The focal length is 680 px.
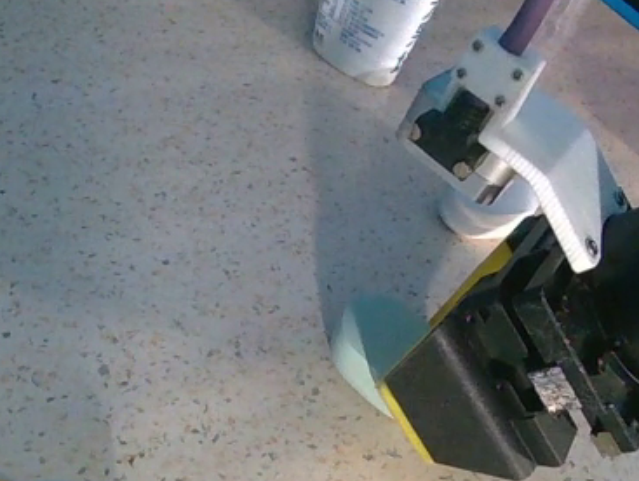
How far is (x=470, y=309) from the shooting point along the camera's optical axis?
207 mm

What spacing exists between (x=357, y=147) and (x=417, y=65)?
0.130 metres

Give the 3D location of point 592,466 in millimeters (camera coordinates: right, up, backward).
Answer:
(125, -103, -299)

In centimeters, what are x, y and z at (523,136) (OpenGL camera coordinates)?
(6.2, 3.1, -20.6)

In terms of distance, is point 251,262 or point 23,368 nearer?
point 23,368

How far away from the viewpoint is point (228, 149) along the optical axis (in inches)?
14.92

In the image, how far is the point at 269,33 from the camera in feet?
1.564

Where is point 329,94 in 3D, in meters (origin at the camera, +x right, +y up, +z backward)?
(0.007, 0.094, -0.445)

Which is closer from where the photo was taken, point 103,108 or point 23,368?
point 23,368

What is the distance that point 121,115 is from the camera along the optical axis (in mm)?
371

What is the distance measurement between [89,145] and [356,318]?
166 mm

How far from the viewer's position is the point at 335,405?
0.283 m

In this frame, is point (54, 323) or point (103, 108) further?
point (103, 108)

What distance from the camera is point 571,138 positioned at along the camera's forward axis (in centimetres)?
21.7

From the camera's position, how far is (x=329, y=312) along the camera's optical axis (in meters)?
0.317

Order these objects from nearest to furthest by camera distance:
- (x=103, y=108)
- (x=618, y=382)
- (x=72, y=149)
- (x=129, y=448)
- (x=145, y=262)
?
(x=618, y=382), (x=129, y=448), (x=145, y=262), (x=72, y=149), (x=103, y=108)

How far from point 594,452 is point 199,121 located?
26.9 cm

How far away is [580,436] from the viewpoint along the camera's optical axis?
309 millimetres

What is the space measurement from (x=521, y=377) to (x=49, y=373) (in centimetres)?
17.2

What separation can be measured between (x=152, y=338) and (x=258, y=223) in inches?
3.52

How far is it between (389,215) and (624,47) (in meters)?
0.428

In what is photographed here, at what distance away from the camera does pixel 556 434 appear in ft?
0.701

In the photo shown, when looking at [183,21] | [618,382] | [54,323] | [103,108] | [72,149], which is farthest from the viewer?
[183,21]
